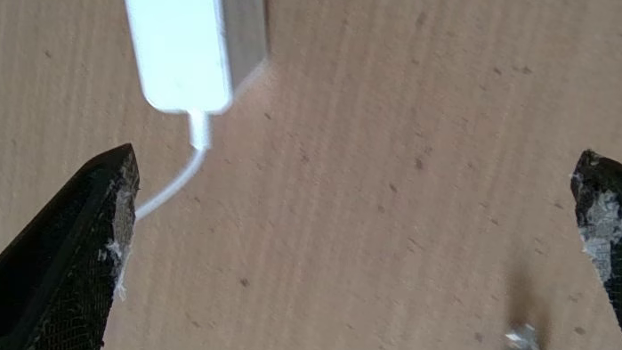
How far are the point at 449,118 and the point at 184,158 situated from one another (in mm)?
101

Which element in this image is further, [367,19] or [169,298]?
[169,298]

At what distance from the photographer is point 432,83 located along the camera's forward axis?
19.9cm

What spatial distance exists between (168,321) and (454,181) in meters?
0.130

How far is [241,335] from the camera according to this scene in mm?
233

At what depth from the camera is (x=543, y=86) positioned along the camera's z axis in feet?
0.626

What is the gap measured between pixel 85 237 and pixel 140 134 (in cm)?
14.7

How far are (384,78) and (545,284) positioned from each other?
0.092m

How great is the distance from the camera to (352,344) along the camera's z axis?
22.3cm

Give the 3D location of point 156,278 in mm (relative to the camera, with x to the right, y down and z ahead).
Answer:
(-65, 43, 237)

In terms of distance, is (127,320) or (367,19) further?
(127,320)

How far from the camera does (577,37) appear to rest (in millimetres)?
186

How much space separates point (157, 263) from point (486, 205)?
5.17 inches

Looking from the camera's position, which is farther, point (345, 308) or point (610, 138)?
point (345, 308)

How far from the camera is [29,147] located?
24.2 centimetres

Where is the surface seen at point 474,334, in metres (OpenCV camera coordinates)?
(0.060, 0.059, 0.210)

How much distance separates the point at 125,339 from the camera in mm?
246

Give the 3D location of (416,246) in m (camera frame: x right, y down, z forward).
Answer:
(0.038, 0.026, 0.210)

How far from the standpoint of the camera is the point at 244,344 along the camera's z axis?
234 mm

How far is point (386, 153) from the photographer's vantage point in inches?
8.13

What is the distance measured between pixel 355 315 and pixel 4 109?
169 millimetres
